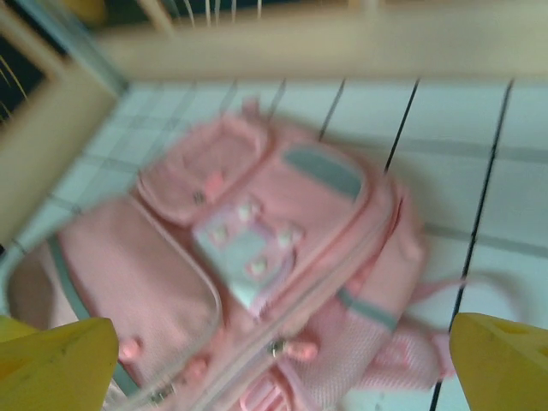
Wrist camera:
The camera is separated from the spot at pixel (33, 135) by 67.1cm.
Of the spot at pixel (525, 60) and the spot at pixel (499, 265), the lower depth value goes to the spot at pixel (499, 265).
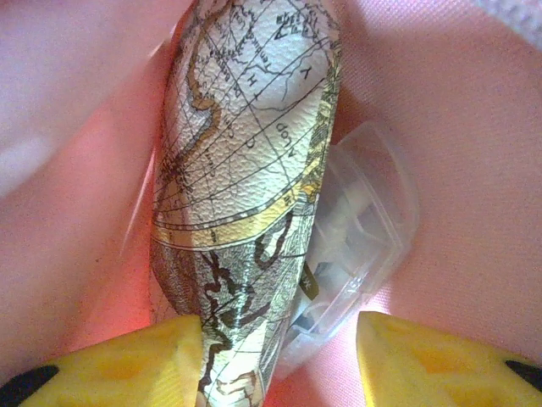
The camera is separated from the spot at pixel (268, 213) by 8.1cm.
